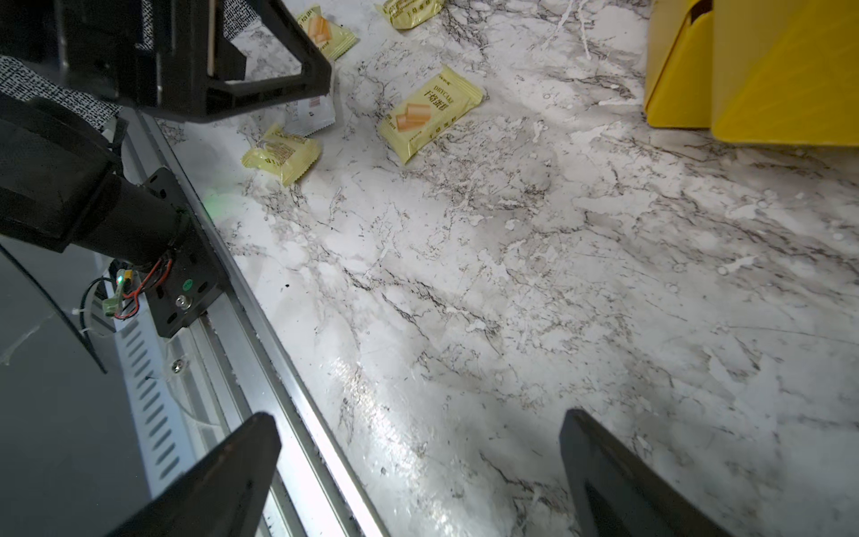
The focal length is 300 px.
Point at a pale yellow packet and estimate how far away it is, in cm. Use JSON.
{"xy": [448, 95], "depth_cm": 26.5}
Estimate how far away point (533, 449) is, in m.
0.166
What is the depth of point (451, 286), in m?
0.215
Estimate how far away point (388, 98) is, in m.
0.311
